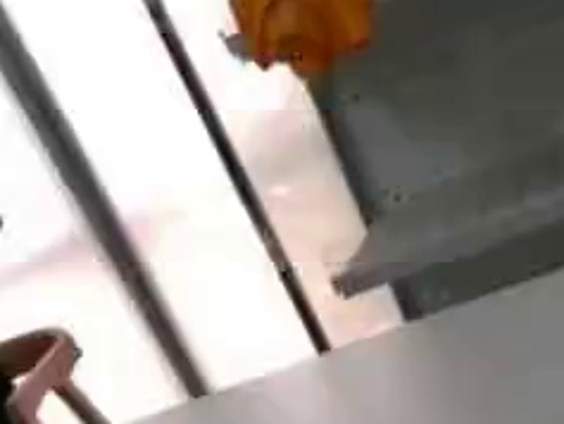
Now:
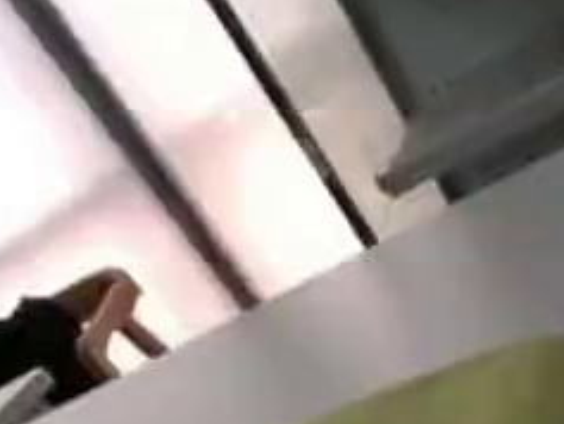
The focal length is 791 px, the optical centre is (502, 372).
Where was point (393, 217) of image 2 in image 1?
[345, 321]
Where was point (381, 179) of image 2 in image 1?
[336, 280]
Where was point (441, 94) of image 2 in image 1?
[405, 205]
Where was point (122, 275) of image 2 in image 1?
[64, 335]
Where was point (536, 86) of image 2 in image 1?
[493, 214]
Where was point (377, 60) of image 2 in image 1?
[348, 167]
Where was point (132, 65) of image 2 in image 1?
[109, 138]
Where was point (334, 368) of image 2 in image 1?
out of view
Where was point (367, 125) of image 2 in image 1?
[331, 223]
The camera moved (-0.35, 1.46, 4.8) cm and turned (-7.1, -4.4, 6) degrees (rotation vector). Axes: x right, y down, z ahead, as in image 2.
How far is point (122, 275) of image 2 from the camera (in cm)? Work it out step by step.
Match in image 1: (64, 335)
Lens distortion: small
Corrected for the turn = (64, 335) rotated by (7.1, 4.4, -6) degrees = (130, 281)
Parallax in x = 130 - 122 = 8 px, too small to triangulate
Depth ≈ 169.7 cm
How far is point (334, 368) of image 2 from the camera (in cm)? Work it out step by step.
Match in image 1: out of view, so can't triangulate
Depth ≈ 44.9 cm
